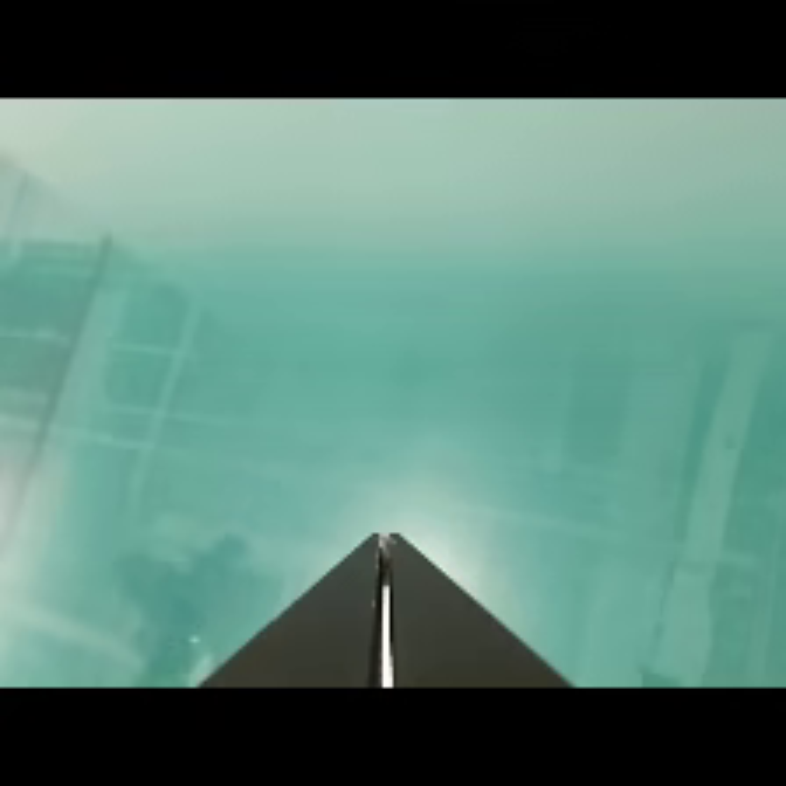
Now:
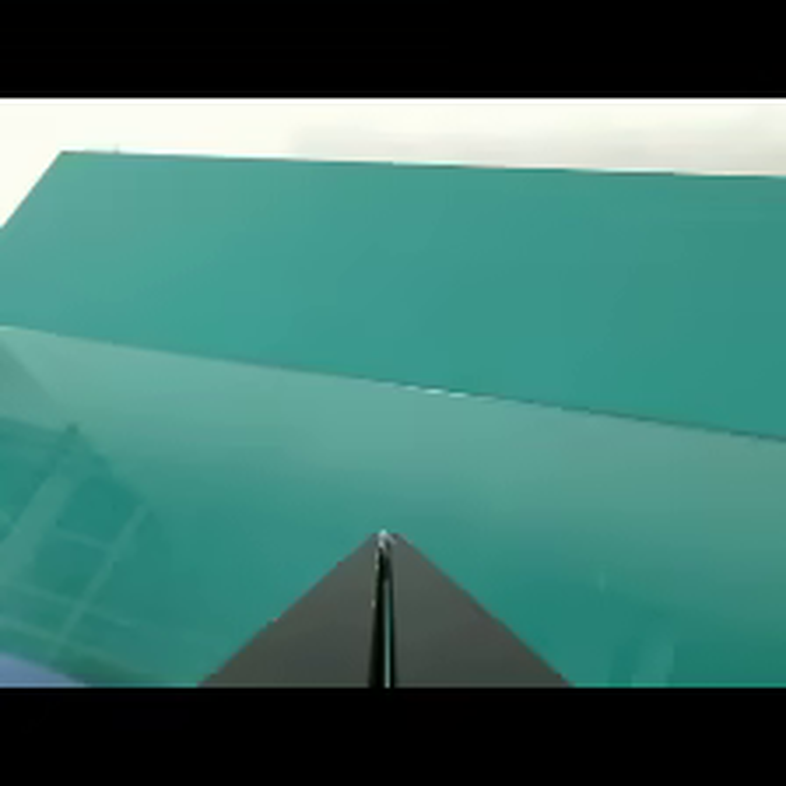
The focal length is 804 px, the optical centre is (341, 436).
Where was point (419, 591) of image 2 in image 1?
on the gripper
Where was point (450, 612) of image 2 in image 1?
on the gripper
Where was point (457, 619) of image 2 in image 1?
on the gripper
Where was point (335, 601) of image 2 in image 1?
on the gripper
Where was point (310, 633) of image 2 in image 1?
on the gripper
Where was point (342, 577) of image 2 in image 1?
on the gripper
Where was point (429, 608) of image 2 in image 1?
on the gripper
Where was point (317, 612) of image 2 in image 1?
on the gripper
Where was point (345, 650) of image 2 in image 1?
on the gripper
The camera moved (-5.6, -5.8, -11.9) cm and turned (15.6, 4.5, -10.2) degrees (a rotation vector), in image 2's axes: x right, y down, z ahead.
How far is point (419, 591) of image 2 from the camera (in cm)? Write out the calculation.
Same point in image 1: it moves with the camera, so can't triangulate
Depth ~ 13.6 cm
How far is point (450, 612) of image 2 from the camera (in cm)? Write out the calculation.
Same point in image 1: it moves with the camera, so can't triangulate
Depth ~ 12.6 cm
